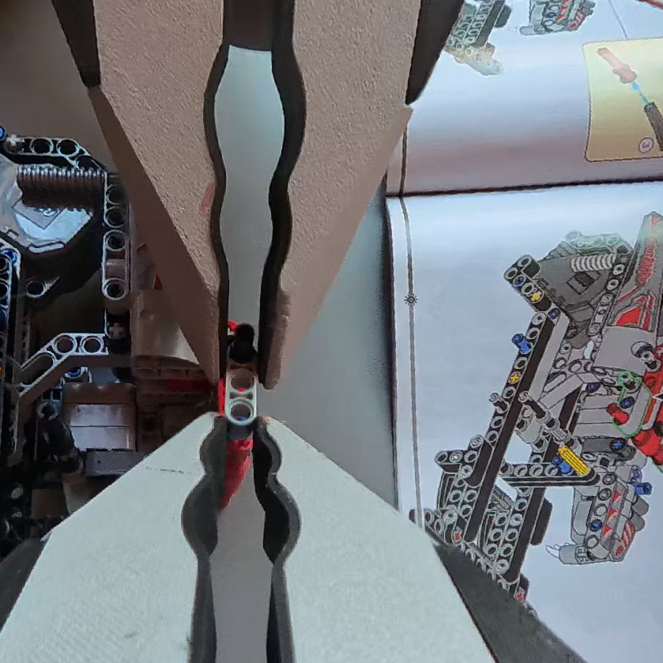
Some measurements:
Work out how far the black pin at (243, 340) is from the camera's viewpoint. In metres, please. Answer: roughly 0.152 m
Work out how far pixel (562, 528) is from the camera's viewpoint. In metres, please. Answer: roughly 0.201 m
Work out how far the small light-grey connector at (241, 394) is from the camera's viewpoint. In metres, please. Answer: roughly 0.145 m
Work out how far the partly built black chassis at (9, 349) is from the camera's viewpoint. In metres, please. Answer: roughly 0.166 m
Work out how far the open instruction booklet at (634, 464) is from the camera's viewpoint. In metres, please. Answer: roughly 0.211 m
Work out how far pixel (175, 457) is from the camera's viewpoint. In metres, please. Answer: roughly 0.111 m
Find the distance between pixel (209, 544) and the camera. In metres, please. Answer: roughly 0.107 m
